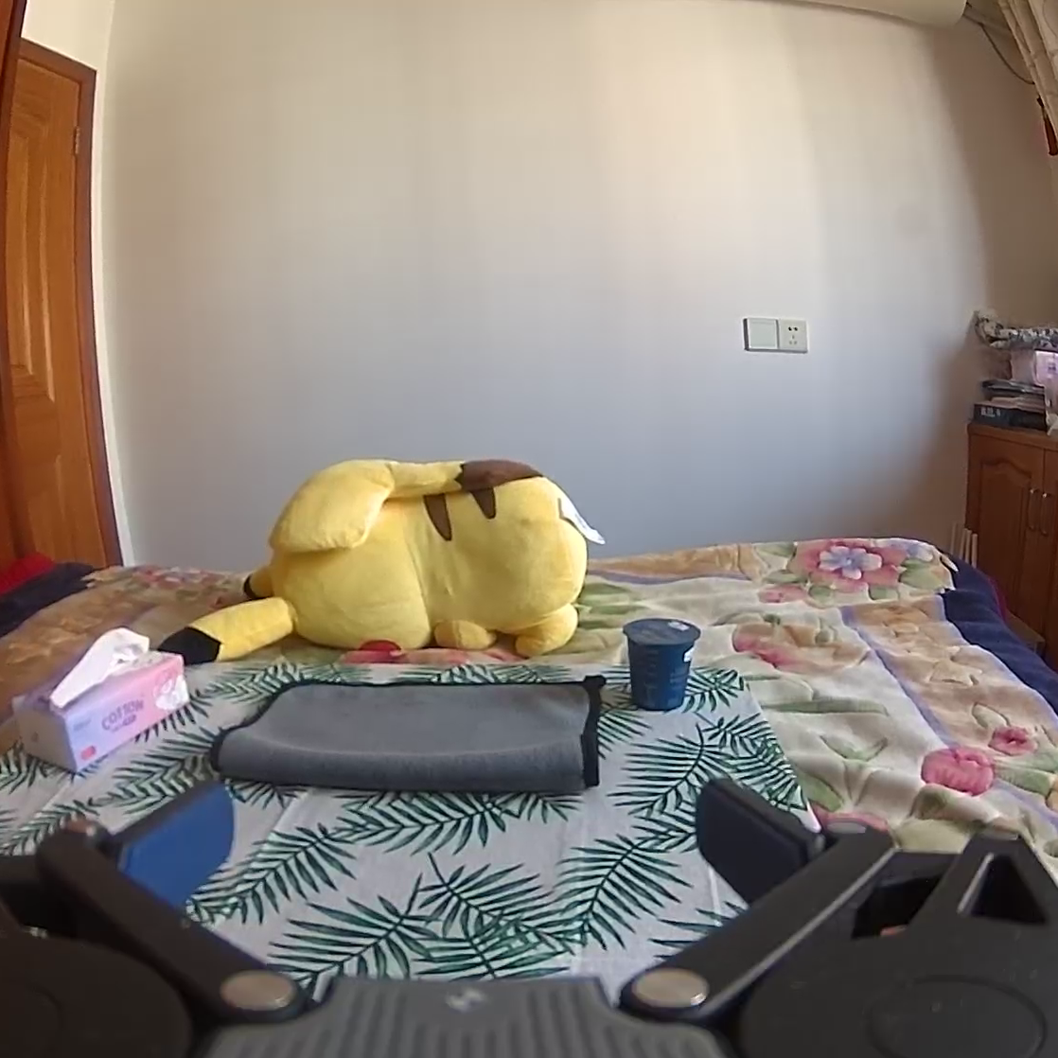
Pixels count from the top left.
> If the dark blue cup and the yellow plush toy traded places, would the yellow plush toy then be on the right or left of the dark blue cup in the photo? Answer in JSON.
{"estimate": "right"}
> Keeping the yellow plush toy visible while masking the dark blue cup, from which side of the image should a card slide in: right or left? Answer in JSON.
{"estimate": "right"}
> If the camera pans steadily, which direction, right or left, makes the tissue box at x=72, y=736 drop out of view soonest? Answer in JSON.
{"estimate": "right"}
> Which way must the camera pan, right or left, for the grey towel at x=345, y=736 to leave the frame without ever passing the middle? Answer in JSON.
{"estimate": "right"}
